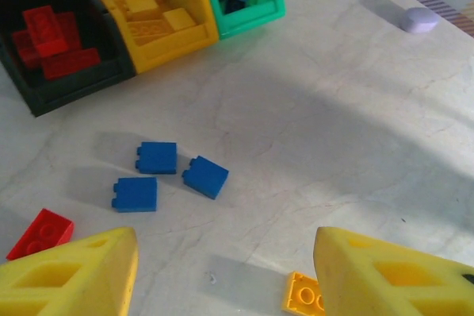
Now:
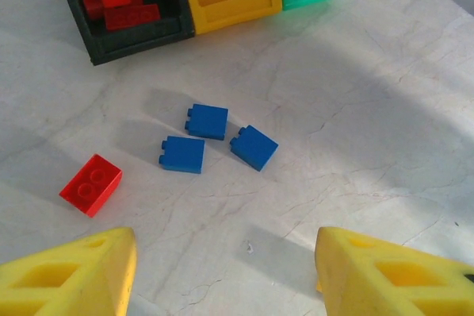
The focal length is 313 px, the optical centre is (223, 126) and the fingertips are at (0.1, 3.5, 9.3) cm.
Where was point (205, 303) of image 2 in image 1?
out of view
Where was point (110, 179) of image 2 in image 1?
[61, 233]
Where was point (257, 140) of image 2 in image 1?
[208, 169]
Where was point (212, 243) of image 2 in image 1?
[175, 280]
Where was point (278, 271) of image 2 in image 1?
[243, 297]
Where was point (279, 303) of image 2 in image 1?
out of view
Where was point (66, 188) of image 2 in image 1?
[14, 250]
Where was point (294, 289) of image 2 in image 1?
[260, 312]
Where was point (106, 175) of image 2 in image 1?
[57, 228]
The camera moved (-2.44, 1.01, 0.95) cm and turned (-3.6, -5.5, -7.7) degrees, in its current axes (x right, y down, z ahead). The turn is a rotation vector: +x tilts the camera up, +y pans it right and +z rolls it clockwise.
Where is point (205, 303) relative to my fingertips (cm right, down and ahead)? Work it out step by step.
Match in image 1: out of view, so can't triangulate
Estimated depth ≈ 26.4 cm
Right of the camera ≈ -1.5 cm
Down from the camera ≈ 15.1 cm
Offset = (right, down, depth) - fingertips = (-1.5, 15.1, 26.4) - (0.1, 3.5, 9.3) = (-1.6, 11.6, 17.1) cm
Between the fingers? no
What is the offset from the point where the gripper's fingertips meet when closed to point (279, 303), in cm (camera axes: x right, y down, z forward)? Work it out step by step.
Match in image 1: out of view, so can't triangulate
Estimated depth ≈ 27.0 cm
Right of the camera ≈ 4.9 cm
Down from the camera ≈ 15.5 cm
Offset = (right, down, depth) - fingertips = (4.9, 15.5, 27.0) - (0.1, 3.5, 9.3) = (4.8, 12.0, 17.7) cm
Between the fingers? no
